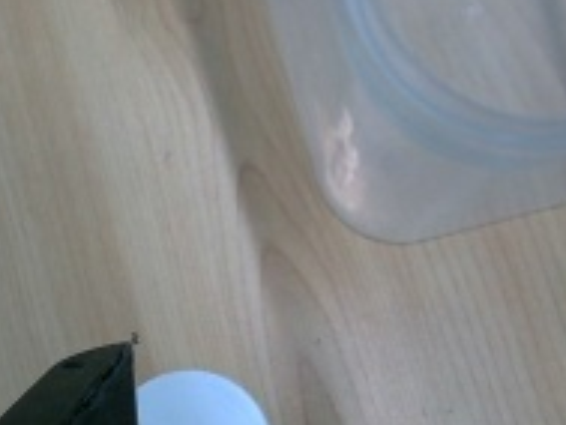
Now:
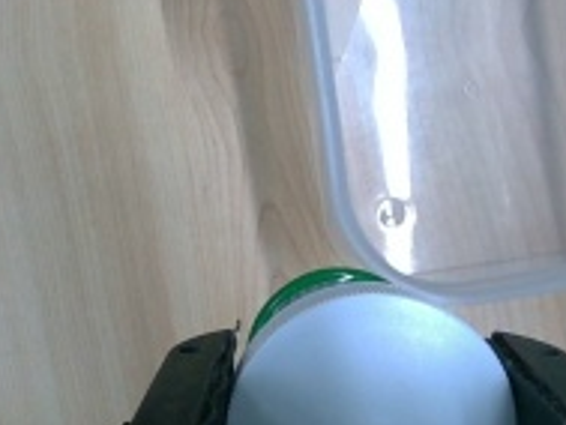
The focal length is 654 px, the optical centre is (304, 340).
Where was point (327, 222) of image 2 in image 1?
[322, 180]
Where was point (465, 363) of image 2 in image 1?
moved
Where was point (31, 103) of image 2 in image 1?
out of view
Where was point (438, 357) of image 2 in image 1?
moved
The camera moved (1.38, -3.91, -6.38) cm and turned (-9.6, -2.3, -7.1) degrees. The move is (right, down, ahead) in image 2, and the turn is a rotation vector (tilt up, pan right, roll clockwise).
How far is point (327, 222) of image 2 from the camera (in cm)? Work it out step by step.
Match in image 1: (322, 180)
Lens distortion: small
Corrected for the turn = (322, 180) rotated by (9.6, 2.3, 7.1) degrees = (378, 63)
Disparity in y = 63 - 222 = -159 px
Pixels from centre = 63 - 340 = -277 px
Depth = (focal length * move down - pixels from centre * move ahead) / disparity = (654 * (-3.91) - (-277) * (-6.38)) / (-159) = (-2557.14 - 1767.26) / (-159) = -4324.4 / (-159) = 27.2 cm
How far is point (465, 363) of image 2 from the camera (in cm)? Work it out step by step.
Match in image 1: it moved, so can't triangulate
Estimated depth ~ 8.4 cm
